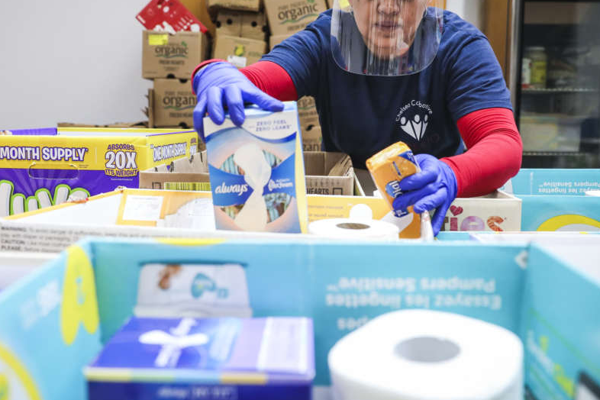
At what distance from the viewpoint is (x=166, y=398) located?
0.46 m

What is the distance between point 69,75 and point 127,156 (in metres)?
2.79

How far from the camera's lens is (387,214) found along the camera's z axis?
105cm

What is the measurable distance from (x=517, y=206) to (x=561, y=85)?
263 cm

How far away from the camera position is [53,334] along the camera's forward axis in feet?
1.76

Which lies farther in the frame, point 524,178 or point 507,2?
point 507,2

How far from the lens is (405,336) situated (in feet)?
1.83

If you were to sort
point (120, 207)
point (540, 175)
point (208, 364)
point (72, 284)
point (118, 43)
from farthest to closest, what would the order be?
point (118, 43) > point (540, 175) > point (120, 207) > point (72, 284) > point (208, 364)

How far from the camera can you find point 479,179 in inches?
48.4

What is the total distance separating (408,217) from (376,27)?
2.08 ft

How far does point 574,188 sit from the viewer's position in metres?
1.83

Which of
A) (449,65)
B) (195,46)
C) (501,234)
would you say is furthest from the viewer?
(195,46)

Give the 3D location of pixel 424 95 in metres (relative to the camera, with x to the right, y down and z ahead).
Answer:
(0.37, -0.31, 1.57)

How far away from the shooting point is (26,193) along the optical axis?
129 centimetres

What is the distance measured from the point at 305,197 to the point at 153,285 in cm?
36

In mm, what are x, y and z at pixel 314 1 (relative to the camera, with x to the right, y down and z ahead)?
(87, -1173, 3078)

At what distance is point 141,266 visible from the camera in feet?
2.06

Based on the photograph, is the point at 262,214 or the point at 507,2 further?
the point at 507,2

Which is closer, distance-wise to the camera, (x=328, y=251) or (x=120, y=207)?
(x=328, y=251)

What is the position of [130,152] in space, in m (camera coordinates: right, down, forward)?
(-0.42, -0.12, 1.29)

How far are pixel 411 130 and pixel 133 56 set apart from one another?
8.71 ft

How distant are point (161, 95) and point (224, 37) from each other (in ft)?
1.65

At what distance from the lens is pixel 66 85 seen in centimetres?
370
